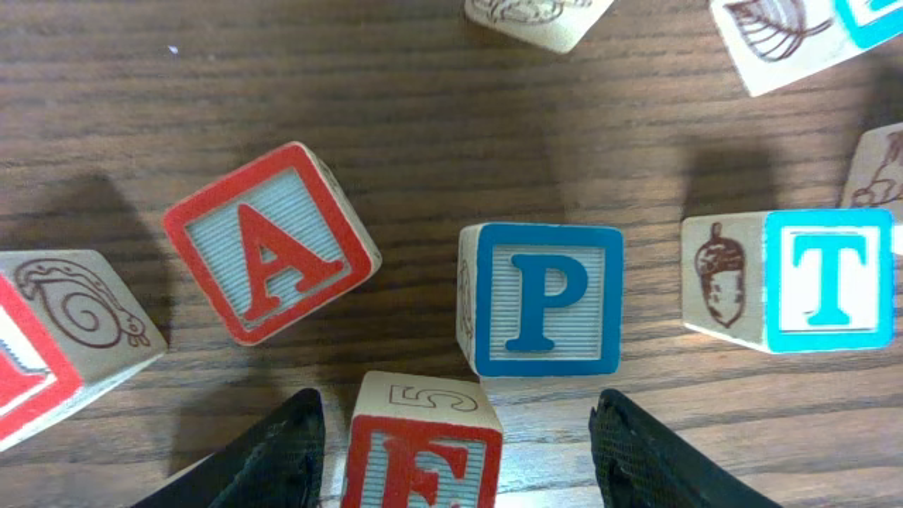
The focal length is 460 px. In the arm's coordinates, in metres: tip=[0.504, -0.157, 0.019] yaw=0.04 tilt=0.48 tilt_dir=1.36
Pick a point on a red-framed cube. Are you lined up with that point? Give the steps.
Red-framed cube: pixel (425, 452)
Where the gripper would land: (450, 416)
Error right in the image: about -0.005 m
Error up in the image: about -0.005 m
Image right, in the arm's axes = (cos(yaw), sin(yaw)) = (cos(0.04), sin(0.04)) = (0.999, 0.040)
Image up, in the arm's axes = (-sin(yaw), cos(yaw)) = (-0.040, 0.999)
Move = error right * image right + error up * image up = -0.005 * (0.999, 0.040) + (-0.005) * (-0.040, 0.999) = (-0.005, -0.005) m
Target = tip + move = (0.504, -0.157) + (-0.005, -0.005) = (0.499, -0.162) m
Length of the move = sqrt((-0.005)^2 + (-0.005)^2) = 0.007 m
Lined up (within 0.02 m)? 0.007 < 0.02, so yes
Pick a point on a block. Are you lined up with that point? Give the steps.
Block: pixel (274, 244)
Where the gripper would land: (450, 416)
Error right in the image: about -0.034 m
Error up in the image: about 0.034 m
Image right, in the arm's axes = (cos(yaw), sin(yaw)) = (cos(0.04), sin(0.04)) = (0.999, 0.040)
Image up, in the arm's axes = (-sin(yaw), cos(yaw)) = (-0.040, 0.999)
Move = error right * image right + error up * image up = -0.034 * (0.999, 0.040) + 0.034 * (-0.040, 0.999) = (-0.035, 0.033) m
Target = tip + move = (0.504, -0.157) + (-0.035, 0.033) = (0.469, -0.124) m
Length of the move = sqrt((-0.035)^2 + 0.033^2) = 0.048 m
Lined up (within 0.02 m)? 0.048 >= 0.02, so no
